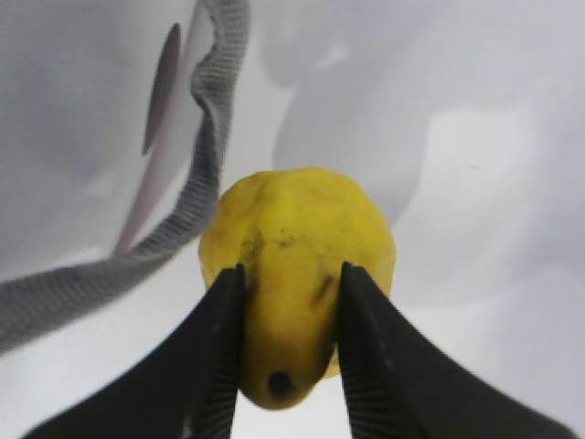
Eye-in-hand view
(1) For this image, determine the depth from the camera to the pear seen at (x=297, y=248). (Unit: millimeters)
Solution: 113
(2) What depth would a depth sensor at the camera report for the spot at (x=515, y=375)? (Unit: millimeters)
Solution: 225
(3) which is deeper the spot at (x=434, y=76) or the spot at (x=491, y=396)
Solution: spot at (x=434, y=76)
